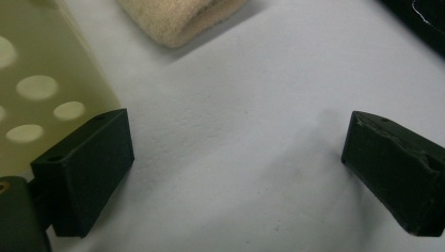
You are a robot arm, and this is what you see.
Estimate the distance from the camera to the point at (248, 235). Use millimetres. Reply in plain English. Looks like 86 millimetres.
Estimate the distance from the camera to the point at (142, 47). Use millimetres. Reply in plain English. Looks like 122 millimetres.
Estimate the distance from the camera to the perforated basket wall at (45, 78). Use millimetres. Reply in plain English. Looks like 65 millimetres.
Estimate the distance from the camera to the point at (332, 73). Use millimetres. Reply in plain English. Looks like 118 millimetres.
Estimate the distance from the camera to the point at (349, 103). Use millimetres. Reply in plain English. Looks like 110 millimetres.
